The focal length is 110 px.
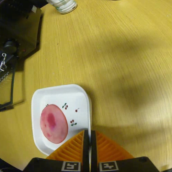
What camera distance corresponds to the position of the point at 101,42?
201 millimetres

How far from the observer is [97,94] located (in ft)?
0.615

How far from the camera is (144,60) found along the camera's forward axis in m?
0.161

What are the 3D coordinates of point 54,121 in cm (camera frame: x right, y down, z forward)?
(-6.0, 7.6, 19.4)

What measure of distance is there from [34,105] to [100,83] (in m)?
0.141

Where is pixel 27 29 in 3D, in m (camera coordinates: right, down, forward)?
(-0.154, -0.166, 0.226)

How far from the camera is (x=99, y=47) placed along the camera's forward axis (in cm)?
20.1

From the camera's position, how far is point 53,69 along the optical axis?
0.797ft

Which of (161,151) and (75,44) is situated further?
(75,44)

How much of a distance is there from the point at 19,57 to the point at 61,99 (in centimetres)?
20.4

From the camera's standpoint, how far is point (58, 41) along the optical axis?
252 mm

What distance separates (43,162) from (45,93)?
16.6 cm

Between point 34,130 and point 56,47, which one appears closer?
point 34,130

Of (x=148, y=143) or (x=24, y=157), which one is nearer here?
(x=148, y=143)

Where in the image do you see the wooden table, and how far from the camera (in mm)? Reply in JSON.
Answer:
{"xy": [161, 72], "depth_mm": 146}

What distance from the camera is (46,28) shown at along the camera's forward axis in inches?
11.41

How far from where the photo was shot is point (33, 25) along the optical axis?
0.253 meters

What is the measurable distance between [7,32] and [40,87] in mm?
170
